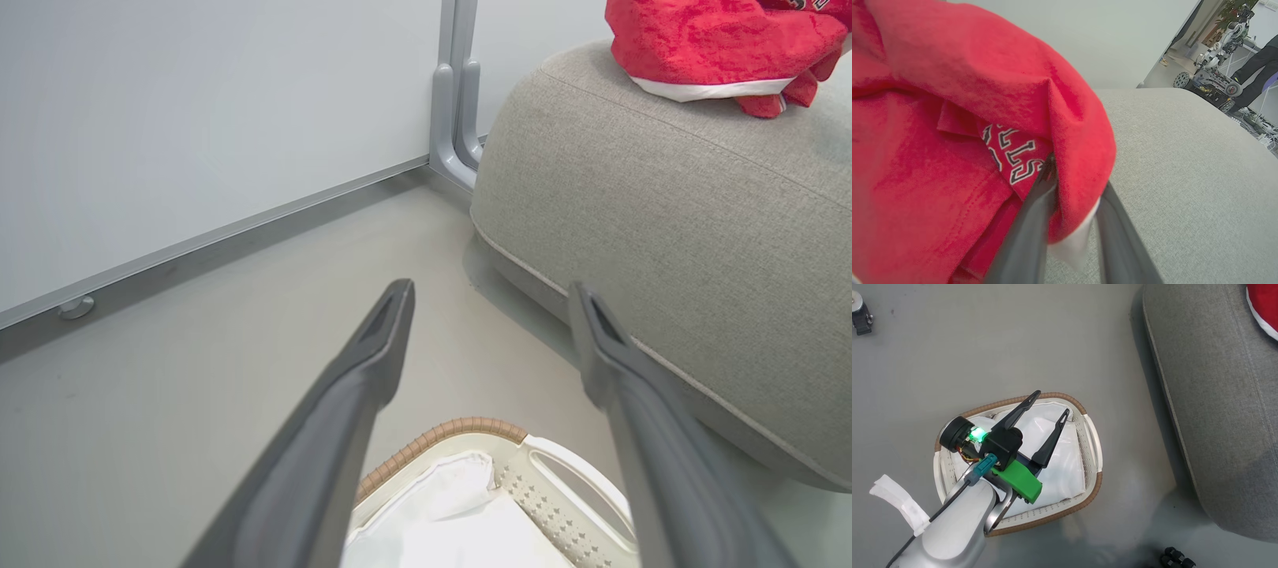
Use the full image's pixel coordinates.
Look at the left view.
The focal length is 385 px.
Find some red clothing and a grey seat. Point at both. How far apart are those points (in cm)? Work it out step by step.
Red clothing: pixel (717, 40), depth ≈ 31.4 cm
Grey seat: pixel (724, 259), depth ≈ 32.8 cm
Offset in the image plane ≈ 18.5 cm
Depth offset = 32.8 − 31.4 = 1.4 cm
Distance = √(offset in the image plane² + depth offset²) = √(18.5² + 1.4²) = 18.6 cm
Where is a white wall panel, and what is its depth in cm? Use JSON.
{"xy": [172, 118], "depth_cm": 38.9}
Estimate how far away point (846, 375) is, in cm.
30.3
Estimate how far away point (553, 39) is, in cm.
79.4
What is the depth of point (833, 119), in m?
0.332
